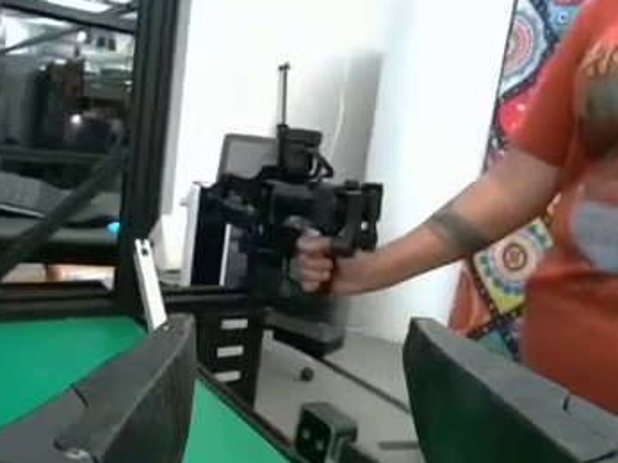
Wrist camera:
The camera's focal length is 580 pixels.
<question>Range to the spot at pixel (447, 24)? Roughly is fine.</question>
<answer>1.9 metres.</answer>
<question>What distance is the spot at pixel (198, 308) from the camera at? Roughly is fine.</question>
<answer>0.8 metres.</answer>
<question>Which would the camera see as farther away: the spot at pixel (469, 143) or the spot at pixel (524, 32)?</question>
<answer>The spot at pixel (469, 143).</answer>
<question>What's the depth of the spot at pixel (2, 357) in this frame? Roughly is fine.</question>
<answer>0.5 metres.</answer>
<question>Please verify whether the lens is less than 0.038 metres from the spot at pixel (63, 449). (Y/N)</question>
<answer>N.</answer>
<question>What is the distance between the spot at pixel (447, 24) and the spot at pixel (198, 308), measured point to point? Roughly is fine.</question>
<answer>1.4 metres.</answer>
